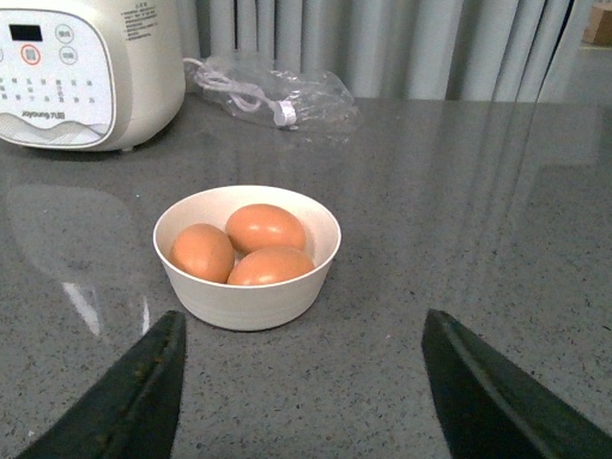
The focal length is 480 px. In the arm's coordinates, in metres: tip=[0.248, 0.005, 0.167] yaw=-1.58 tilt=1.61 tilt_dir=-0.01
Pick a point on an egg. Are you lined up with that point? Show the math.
Egg: pixel (201, 249)
Where the gripper would land, going straight down: below the picture
Gap right in the picture: about -0.046 m
Gap up in the picture: about 0.174 m
Picture right, in the arm's axes = (cos(yaw), sin(yaw)) = (cos(-1.58), sin(-1.58)) = (-0.009, -1.000)
Picture up, in the arm's axes = (-sin(yaw), cos(yaw)) = (1.000, -0.009)
Move = gap right * picture right + gap up * picture up = -0.046 * (-0.009, -1.000) + 0.174 * (1.000, -0.009) = (0.174, 0.044) m
New position = tip + move = (0.248, 0.005) + (0.174, 0.044) = (0.422, 0.049) m
Length of the move = sqrt(0.174^2 + 0.044^2) = 0.179 m
Lined up (within 0.02 m)? 0.179 >= 0.02, so no
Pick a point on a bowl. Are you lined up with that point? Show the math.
Bowl: pixel (234, 307)
Where the gripper would land, going straight down: below the picture
Gap right in the picture: about -0.024 m
Gap up in the picture: about 0.135 m
Picture right, in the arm's axes = (cos(yaw), sin(yaw)) = (cos(-1.58), sin(-1.58)) = (-0.009, -1.000)
Picture up, in the arm's axes = (-sin(yaw), cos(yaw)) = (1.000, -0.009)
Move = gap right * picture right + gap up * picture up = -0.024 * (-0.009, -1.000) + 0.135 * (1.000, -0.009) = (0.135, 0.023) m
New position = tip + move = (0.248, 0.005) + (0.135, 0.023) = (0.383, 0.028) m
Length of the move = sqrt(0.135^2 + 0.023^2) = 0.137 m
Lined up (within 0.02 m)? 0.137 >= 0.02, so no
